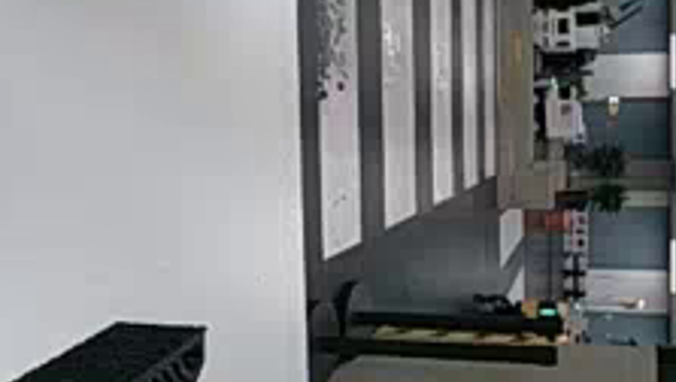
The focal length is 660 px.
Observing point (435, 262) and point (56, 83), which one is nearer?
point (56, 83)

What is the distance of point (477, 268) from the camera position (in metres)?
5.554

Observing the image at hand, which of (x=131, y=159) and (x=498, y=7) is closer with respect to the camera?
(x=131, y=159)

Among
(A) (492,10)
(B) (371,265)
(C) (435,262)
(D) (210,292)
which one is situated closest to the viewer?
(D) (210,292)

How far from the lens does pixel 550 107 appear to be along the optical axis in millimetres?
8616

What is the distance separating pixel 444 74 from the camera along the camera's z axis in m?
4.288

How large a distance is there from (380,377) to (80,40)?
2359 mm

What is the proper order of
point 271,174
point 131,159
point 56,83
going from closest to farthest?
1. point 56,83
2. point 131,159
3. point 271,174

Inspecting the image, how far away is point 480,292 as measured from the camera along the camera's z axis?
5.673m

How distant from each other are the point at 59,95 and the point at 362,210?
8.449 feet

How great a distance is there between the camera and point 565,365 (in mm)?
2700

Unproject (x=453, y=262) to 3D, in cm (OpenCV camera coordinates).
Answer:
(82.3, 50.4, 464.3)

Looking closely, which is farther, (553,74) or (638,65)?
(638,65)

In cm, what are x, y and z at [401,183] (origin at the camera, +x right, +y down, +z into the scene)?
(34.3, -4.2, 348.1)

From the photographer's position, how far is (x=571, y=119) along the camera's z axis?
877.8cm

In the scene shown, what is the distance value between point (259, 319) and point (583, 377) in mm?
2276

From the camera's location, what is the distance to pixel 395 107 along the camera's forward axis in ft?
11.111

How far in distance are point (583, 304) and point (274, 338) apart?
11.709 meters

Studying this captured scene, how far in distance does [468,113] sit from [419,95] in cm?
140.6

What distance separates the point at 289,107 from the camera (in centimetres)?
65.2

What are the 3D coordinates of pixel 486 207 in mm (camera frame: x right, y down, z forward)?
(1338, 151, 5820)

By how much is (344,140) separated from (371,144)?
1.016 feet

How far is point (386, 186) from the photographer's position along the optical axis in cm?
327.2
